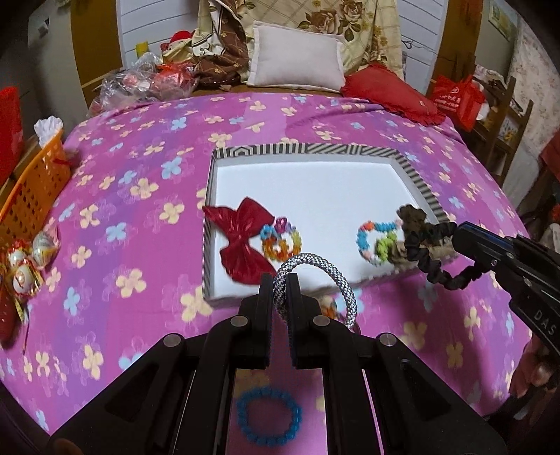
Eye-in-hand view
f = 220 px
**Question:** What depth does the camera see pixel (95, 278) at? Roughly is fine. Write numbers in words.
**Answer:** twenty centimetres

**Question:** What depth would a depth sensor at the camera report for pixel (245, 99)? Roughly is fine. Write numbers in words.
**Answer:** fifty-three centimetres

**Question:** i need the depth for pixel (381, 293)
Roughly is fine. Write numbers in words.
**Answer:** twenty-two centimetres

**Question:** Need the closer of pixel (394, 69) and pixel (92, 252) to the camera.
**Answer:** pixel (92, 252)

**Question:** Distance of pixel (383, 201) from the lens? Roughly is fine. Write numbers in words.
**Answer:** thirty centimetres

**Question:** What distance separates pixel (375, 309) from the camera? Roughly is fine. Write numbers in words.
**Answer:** twenty-one centimetres

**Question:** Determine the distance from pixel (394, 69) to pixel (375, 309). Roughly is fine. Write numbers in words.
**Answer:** one hundred eleven centimetres

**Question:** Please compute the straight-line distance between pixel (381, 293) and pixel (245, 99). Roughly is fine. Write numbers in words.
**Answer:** fifty-eight centimetres

